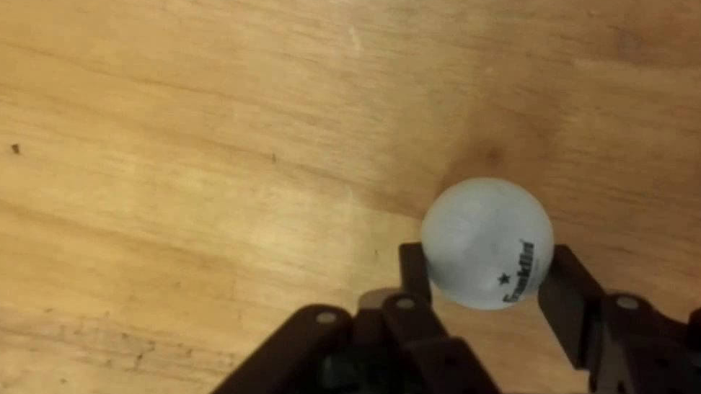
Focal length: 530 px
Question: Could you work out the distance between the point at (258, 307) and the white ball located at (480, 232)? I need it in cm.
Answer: around 11.8 cm

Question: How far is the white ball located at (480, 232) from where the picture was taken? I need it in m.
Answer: around 0.154 m

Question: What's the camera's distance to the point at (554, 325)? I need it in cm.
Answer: around 15.2 cm

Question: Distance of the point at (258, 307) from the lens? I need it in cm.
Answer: around 23.3 cm

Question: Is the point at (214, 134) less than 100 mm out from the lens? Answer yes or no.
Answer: no

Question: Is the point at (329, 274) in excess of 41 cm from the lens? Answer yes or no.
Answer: no

